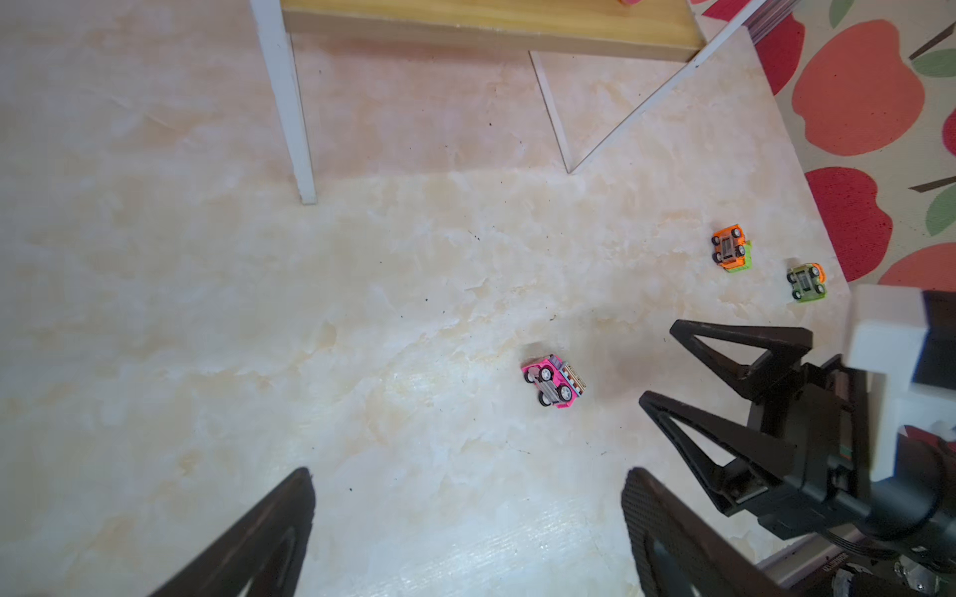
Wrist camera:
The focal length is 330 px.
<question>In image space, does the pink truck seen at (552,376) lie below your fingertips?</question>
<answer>no</answer>
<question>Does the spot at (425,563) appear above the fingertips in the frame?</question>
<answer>no</answer>
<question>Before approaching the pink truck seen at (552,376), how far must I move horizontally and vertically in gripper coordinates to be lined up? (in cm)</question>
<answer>right by 7.2; down by 10.7</answer>
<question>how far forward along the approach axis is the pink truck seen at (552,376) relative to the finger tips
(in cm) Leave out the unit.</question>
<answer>16.9</answer>
